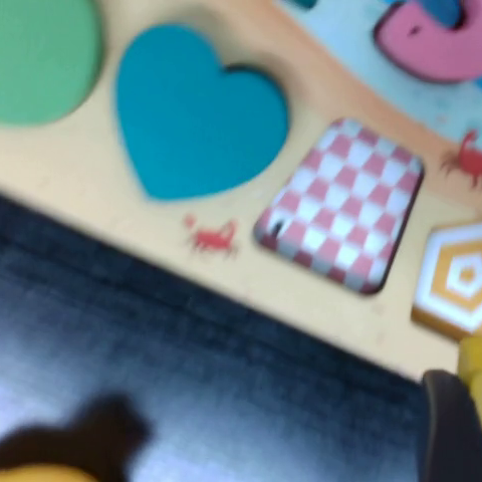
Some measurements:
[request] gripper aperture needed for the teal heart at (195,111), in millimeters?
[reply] 30
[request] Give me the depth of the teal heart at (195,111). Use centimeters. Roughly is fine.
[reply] 11
